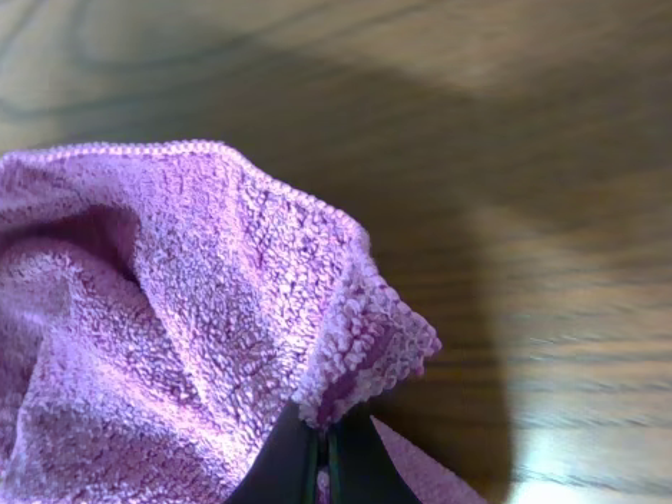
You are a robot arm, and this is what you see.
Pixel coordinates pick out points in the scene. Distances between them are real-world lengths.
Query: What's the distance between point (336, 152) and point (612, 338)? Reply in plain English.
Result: It comes to 0.102 m.
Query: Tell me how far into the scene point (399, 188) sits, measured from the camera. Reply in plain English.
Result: The camera is 0.155 m from point (399, 188).
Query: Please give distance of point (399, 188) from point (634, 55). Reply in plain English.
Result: Estimated: 0.072 m.
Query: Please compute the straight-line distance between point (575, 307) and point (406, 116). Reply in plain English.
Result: About 0.077 m, straight-line.
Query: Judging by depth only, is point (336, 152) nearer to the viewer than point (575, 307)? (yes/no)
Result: No
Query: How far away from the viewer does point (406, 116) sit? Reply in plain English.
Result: About 0.152 m.
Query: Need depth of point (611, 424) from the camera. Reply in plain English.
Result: It's about 0.131 m away.
